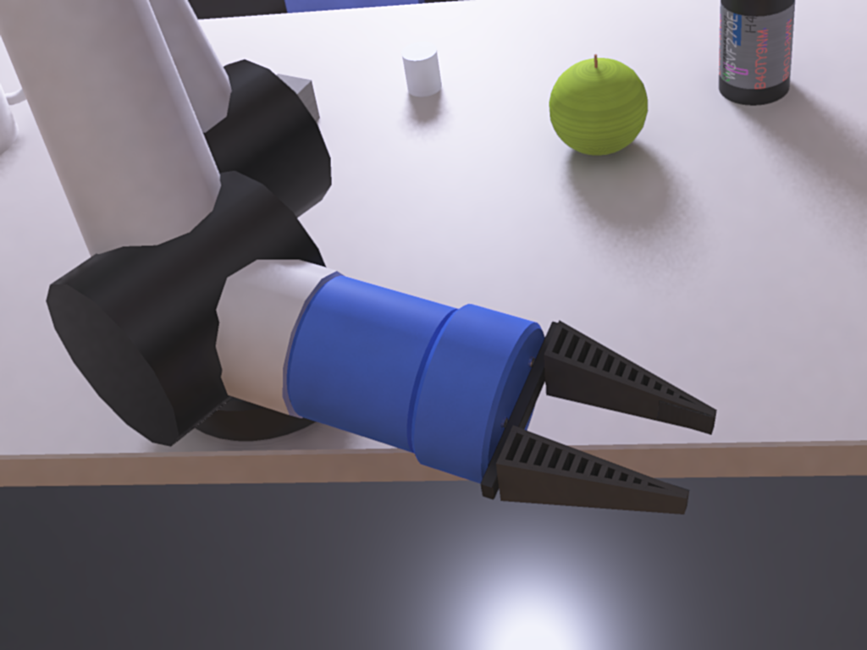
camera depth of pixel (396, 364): 22.5 inches.
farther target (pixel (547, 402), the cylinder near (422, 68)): The cylinder near (422, 68).
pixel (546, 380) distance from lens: 23.7 inches.
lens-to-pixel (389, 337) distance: 22.7 inches.
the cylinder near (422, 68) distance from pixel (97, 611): 34.3 inches.
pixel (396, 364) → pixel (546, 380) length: 3.0 inches.
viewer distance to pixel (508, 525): 62.8 inches.
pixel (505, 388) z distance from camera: 22.0 inches.
